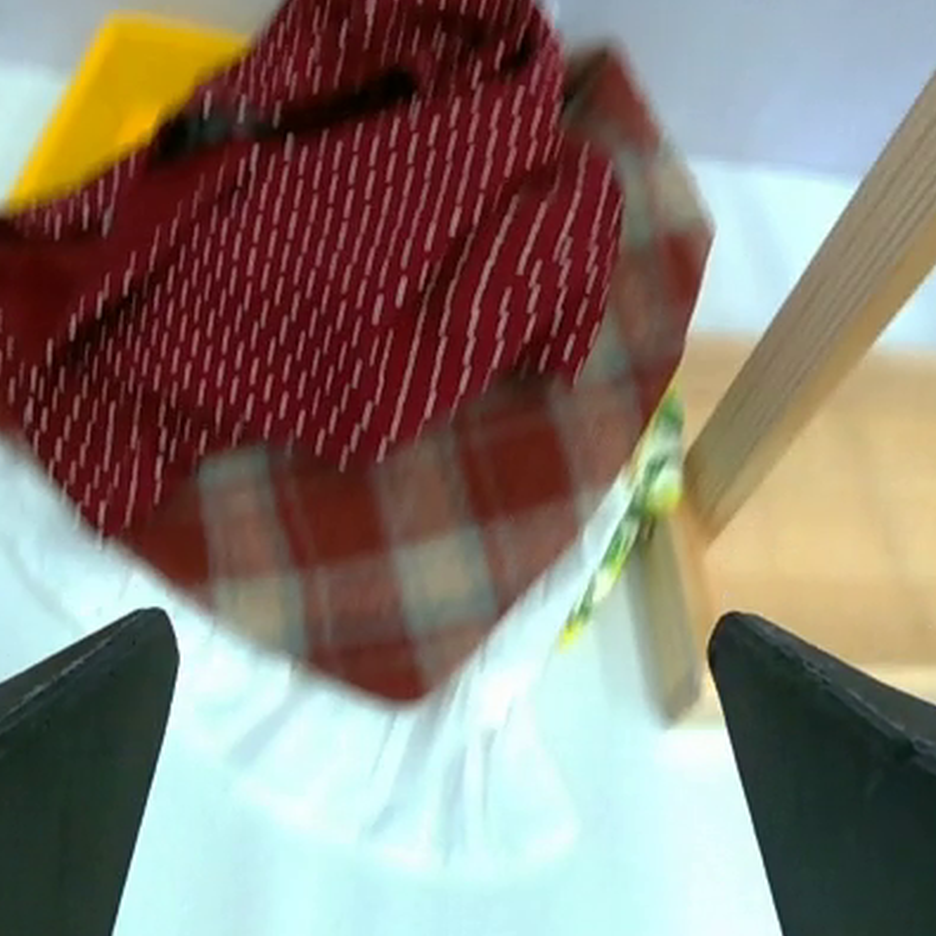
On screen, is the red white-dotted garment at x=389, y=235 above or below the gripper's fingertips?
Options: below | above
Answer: above
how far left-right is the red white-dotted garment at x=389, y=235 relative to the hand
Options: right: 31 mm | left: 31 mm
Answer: left: 31 mm
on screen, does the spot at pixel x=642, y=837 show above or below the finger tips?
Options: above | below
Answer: below
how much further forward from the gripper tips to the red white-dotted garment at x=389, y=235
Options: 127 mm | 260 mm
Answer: 260 mm
